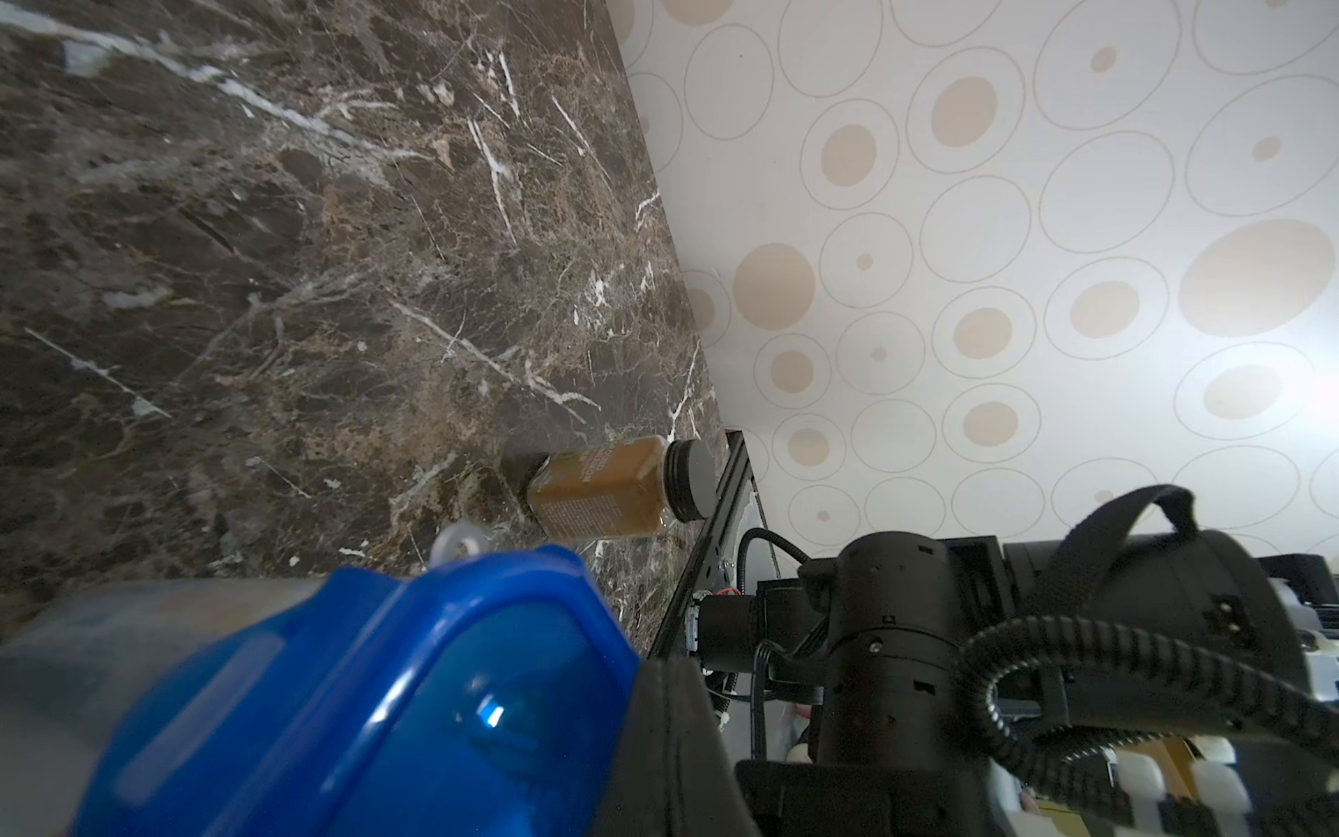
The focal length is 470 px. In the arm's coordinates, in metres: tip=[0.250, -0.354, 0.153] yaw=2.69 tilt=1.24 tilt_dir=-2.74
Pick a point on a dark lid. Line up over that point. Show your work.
Dark lid: at (690, 463)
Where the gripper would land: (616, 678)
Gap right in the picture ~ 0.126 m
Gap up in the picture ~ 0.075 m
Picture right, in the arm's axes = (cos(yaw), sin(yaw)) = (cos(2.69), sin(2.69)) = (-0.900, 0.436)
Picture up, in the arm's axes = (-sin(yaw), cos(yaw)) = (-0.436, -0.900)
Move = gap right * picture right + gap up * picture up = 0.126 * (-0.900, 0.436) + 0.075 * (-0.436, -0.900) = (-0.146, -0.013) m
Goal = tip + move = (0.250, -0.354) + (-0.146, -0.013) = (0.104, -0.367) m
Length of the move = sqrt((-0.146)**2 + (-0.013)**2) = 0.147 m
Lined up before the move (within 0.02 m)? 0.147 >= 0.02, so no
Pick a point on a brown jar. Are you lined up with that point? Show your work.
Brown jar: at (621, 489)
Where the gripper would land: (616, 678)
Gap right in the picture ~ 0.120 m
Gap up in the picture ~ 0.064 m
Picture right, in the arm's axes = (cos(yaw), sin(yaw)) = (cos(2.69), sin(2.69)) = (-0.900, 0.436)
Picture up, in the arm's axes = (-sin(yaw), cos(yaw)) = (-0.436, -0.900)
Move = gap right * picture right + gap up * picture up = 0.120 * (-0.900, 0.436) + 0.064 * (-0.436, -0.900) = (-0.136, -0.005) m
Goal = tip + move = (0.250, -0.354) + (-0.136, -0.005) = (0.114, -0.359) m
Length of the move = sqrt((-0.136)**2 + (-0.005)**2) = 0.136 m
Lined up (within 0.02 m)? 0.136 >= 0.02, so no
